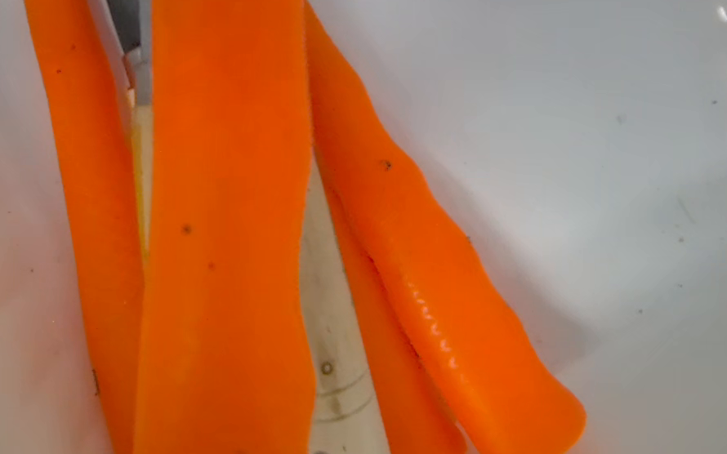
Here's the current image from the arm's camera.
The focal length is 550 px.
Input: If you measured straight from pixel (417, 81) to pixel (493, 402) with a ruler, what would you get, in inches? No need to be exact. Leave out the unit.
Output: 3
Input: So which is further, pixel (367, 374) or pixel (493, 402)?
Output: pixel (493, 402)
Input: Not the pixel distance, the real one: how far is pixel (718, 46) from pixel (93, 142), in inches? No need to be exact. Leave out the unit.
Output: 7
Input: Estimate how far from the lens pixel (417, 81) is. I need it in inches. No need to be exact. Leave out the unit.
Output: 7
Input: distance camera pixel (718, 46)
I need it in inches. No need to be exact. Leave out the unit.
Output: 8
Input: depth of pixel (93, 142)
I need it in inches. No need to be exact. Leave out the unit.
Output: 5
Input: camera to pixel (492, 442) distance pls
I need it in inches. No need to be exact. Leave out the unit.
Output: 7
